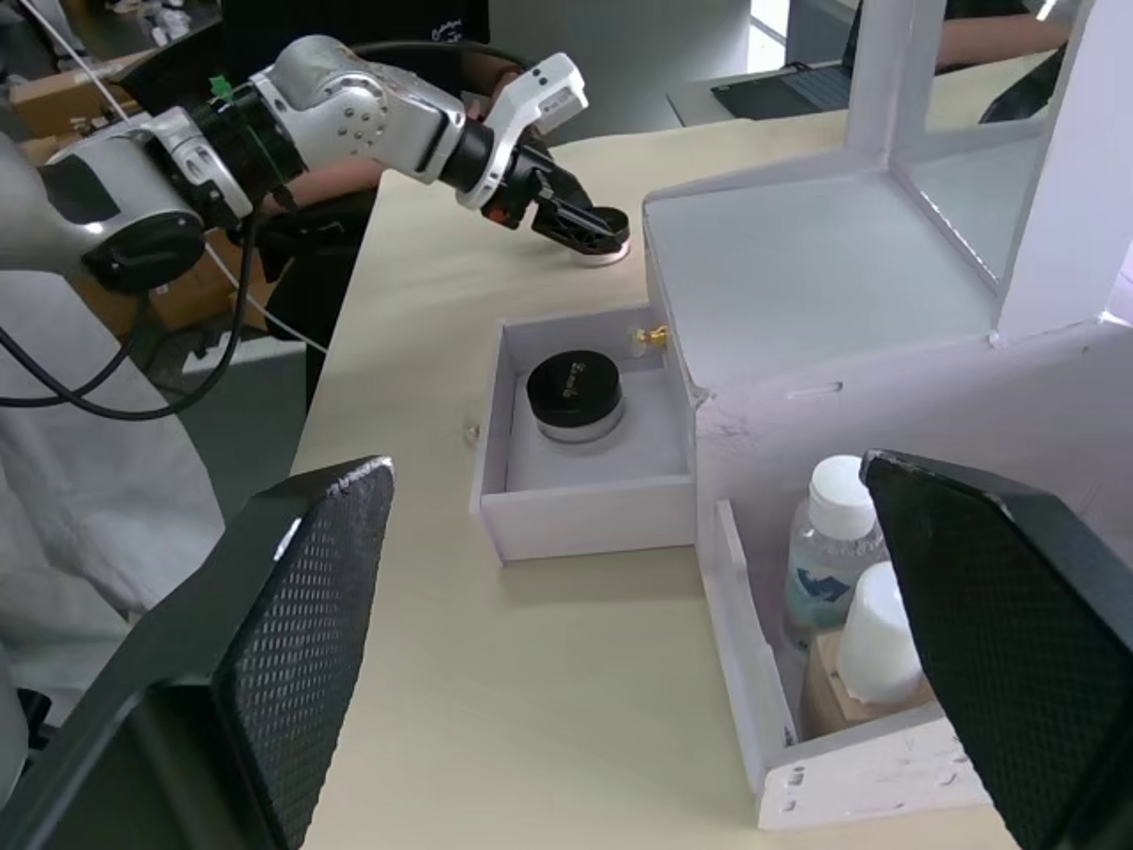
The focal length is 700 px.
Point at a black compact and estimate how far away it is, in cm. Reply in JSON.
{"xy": [576, 397], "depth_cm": 38.0}
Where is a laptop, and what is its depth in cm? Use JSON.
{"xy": [804, 89], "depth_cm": 107.1}
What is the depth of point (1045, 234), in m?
0.216
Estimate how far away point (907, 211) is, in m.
0.325
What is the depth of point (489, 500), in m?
0.320
